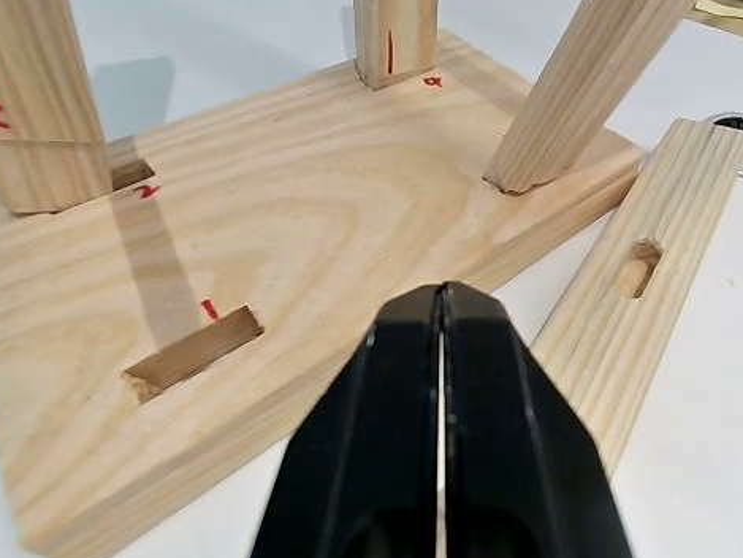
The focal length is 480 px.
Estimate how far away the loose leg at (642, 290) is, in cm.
16.3
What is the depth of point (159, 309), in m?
0.149
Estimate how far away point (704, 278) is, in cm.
19.5
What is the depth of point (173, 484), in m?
0.128
